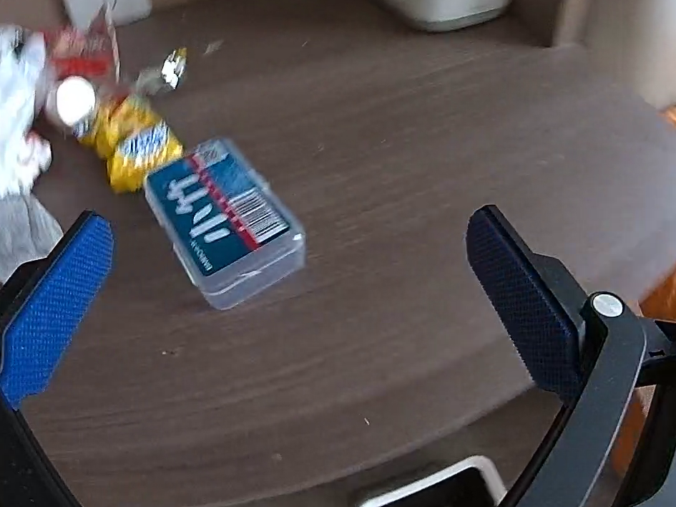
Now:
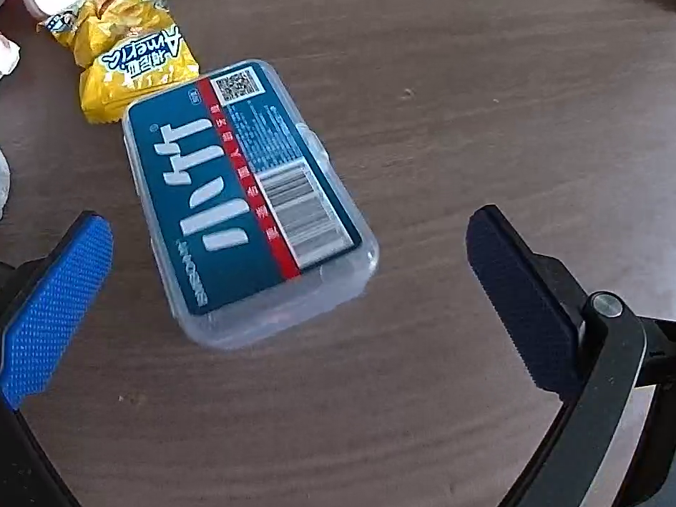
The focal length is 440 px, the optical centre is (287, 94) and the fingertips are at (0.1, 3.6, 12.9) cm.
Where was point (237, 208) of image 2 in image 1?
[221, 218]
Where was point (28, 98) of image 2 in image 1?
[62, 183]
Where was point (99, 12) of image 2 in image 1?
[108, 118]
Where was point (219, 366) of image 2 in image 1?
[225, 320]
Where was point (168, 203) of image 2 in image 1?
[181, 223]
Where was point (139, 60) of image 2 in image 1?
[143, 148]
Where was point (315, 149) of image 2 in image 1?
[261, 182]
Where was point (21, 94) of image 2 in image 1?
[56, 181]
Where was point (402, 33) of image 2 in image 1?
[318, 106]
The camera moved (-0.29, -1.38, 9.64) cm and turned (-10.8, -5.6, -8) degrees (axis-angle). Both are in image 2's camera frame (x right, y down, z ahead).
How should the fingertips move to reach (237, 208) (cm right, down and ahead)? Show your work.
Same point in image 1: (221, 218)
Lens distortion: small
Without the rotation = (221, 218) rotated by (10.8, 5.6, 8) degrees = (256, 124)
Parallax in y = 124 - 208 = -84 px
Pixels from centre = 124 - 94 = 30 px
Depth = (focal length · move down - pixels from centre · move ahead) / parallax = (440 · (-1.38) - 30 · 9.64) / (-84) = (-607.2 - 289.2) / (-84) = -896.4 / (-84) = 10.7 cm
Right of the camera = (x - centre x) · depth / focal length = (237 - 287) · 10.7 / 440 = -1.2 cm
Down from the camera = (y - centre y) · depth / focal length = (208 - 94) · 10.7 / 440 = 2.8 cm
From the fingertips = (right, down, depth) - fingertips = (-1.2, 2.8, 10.7) - (0.1, 3.6, 12.9) = (-1.3, -0.8, -2.2) cm
Between the fingers? maybe
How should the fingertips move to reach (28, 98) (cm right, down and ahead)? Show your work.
Same point in image 1: (62, 183)
Lens distortion: large, but it mostly cancels out here
Without the rotation = (62, 183) rotated by (10.8, 5.6, 8) degrees = (112, 70)
Parallax in x = 112 - 28 = 84 px
Pixels from centre = 112 - 287 = -175 px
Depth = (focal length · move right - pixels from centre · move ahead) / parallax = (440 · (-0.29) - (-175) · 9.64) / 84 = (-127.6 - (-1687)) / 84 = 1559.4 / 84 = 18.6 cm
Right of the camera ≈ -12.5 cm
Down from the camera ≈ 0.2 cm
From the fingertips = (right, down, depth) - fingertips = (-12.5, 0.2, 18.6) - (0.1, 3.6, 12.9) = (-12.6, -3.4, 5.7) cm
Between the fingers? no
